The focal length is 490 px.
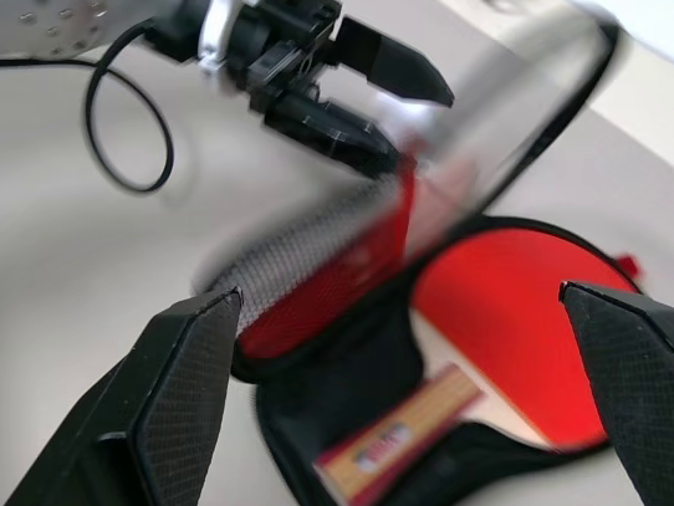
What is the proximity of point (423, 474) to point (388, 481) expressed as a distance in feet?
0.064

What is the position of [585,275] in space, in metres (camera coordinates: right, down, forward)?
(0.176, 0.016, 0.341)

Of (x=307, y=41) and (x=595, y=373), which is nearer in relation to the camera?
(x=595, y=373)

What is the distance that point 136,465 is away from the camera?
0.061m

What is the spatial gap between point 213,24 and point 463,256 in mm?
215

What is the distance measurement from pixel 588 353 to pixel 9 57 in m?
0.290

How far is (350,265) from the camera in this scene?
232 mm

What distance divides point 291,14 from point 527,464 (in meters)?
0.272

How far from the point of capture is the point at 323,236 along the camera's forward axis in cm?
21.0

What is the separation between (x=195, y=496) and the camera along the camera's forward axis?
0.078 m

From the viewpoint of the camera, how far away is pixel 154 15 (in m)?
0.262

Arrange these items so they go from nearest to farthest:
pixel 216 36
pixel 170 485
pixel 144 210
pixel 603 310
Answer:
pixel 170 485 < pixel 603 310 < pixel 216 36 < pixel 144 210

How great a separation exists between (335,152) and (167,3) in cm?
12.3

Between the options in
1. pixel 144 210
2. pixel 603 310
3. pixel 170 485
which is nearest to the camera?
pixel 170 485

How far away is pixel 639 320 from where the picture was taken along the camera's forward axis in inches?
3.03

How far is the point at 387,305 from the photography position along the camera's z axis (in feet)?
1.045

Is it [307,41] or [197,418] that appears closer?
[197,418]

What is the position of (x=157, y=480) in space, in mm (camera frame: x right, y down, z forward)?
(-24, 30, 64)

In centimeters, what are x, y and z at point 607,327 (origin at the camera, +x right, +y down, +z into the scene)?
(4.9, 1.4, 8.7)

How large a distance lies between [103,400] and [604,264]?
36.6 cm

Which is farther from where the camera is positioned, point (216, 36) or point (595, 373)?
point (216, 36)

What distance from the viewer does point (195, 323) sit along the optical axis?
0.261 ft

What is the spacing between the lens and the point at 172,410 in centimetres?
6.9
